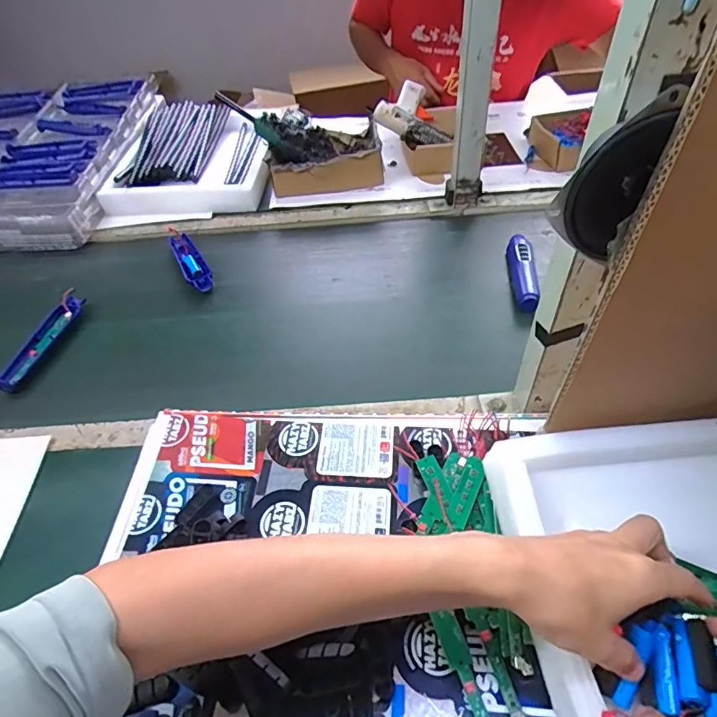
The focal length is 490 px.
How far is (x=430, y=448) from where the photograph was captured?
0.518 m

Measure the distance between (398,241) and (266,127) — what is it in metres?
0.332

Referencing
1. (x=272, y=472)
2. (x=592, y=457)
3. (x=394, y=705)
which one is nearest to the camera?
(x=394, y=705)

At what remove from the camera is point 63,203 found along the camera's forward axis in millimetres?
851

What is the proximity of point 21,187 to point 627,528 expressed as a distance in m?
1.043

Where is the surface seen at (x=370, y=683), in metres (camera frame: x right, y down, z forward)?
(0.009, 0.248, 0.374)

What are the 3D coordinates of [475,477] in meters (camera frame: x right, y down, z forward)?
(0.110, 0.111, 0.461)

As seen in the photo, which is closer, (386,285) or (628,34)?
(628,34)

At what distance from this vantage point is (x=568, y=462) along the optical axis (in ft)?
1.415

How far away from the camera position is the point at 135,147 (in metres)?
0.992

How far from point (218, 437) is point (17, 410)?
301 millimetres

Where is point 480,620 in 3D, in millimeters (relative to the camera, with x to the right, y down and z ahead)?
(98, 210, 394)

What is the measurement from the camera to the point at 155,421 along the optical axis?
1.829 feet

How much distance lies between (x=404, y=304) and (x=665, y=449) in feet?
1.237

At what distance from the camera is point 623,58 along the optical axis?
301 millimetres

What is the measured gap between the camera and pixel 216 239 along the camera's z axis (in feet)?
2.761

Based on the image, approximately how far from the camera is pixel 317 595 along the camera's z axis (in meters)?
0.263

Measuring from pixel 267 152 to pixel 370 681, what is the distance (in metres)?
0.855

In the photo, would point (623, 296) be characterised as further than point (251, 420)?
No

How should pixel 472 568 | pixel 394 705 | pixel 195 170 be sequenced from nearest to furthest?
pixel 472 568, pixel 394 705, pixel 195 170

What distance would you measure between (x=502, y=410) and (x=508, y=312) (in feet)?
0.713

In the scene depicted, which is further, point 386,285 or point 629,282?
point 386,285

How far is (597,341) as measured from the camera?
0.362 metres
